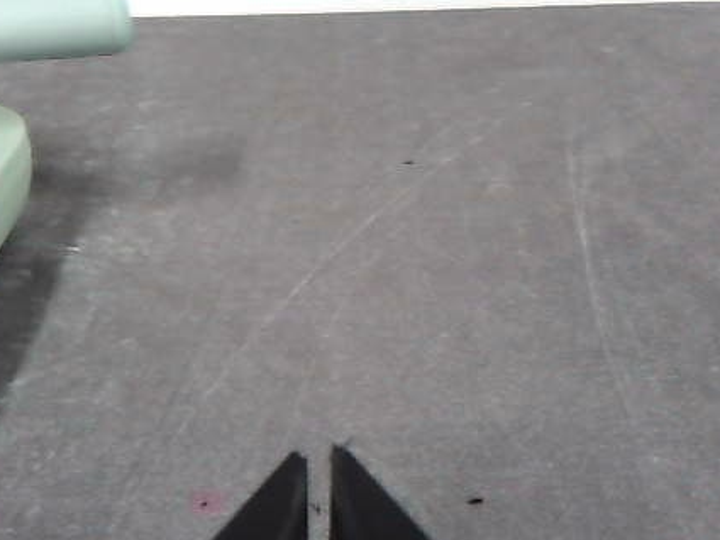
Input: Estimate the true distance between the spot at pixel (253,342) and the spot at pixel (331,14). Report lengths in cm.
Output: 45.4 cm
Input: Compute the norm of the vector from the spot at pixel (437,259) to the spot at pixel (492,523). Report lengths in cm.
Output: 15.3 cm
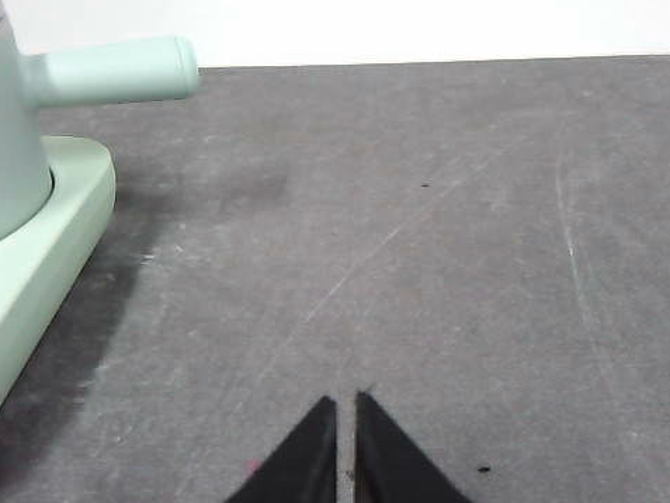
Input: Estimate the true distance between the spot at pixel (194,498) and the spot at pixel (537,491). Report lengths in cm.
Output: 13.0 cm
Input: Compute the norm of the vector from the spot at pixel (367,350) to the spot at pixel (422,108). Report lengths in cm.
Output: 33.6 cm
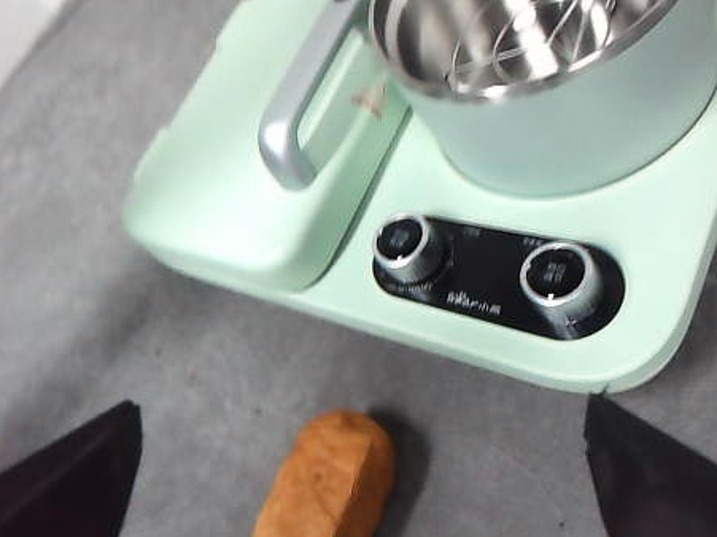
Input: Estimate the true distance between the spot at pixel (323,166) and the spot at pixel (436,218). Report lengths in cm.
Output: 7.1 cm
Input: Compute the norm of the vector from the spot at pixel (283,210) to the spot at pixel (690,369). Report lengths in cm.
Output: 22.4 cm
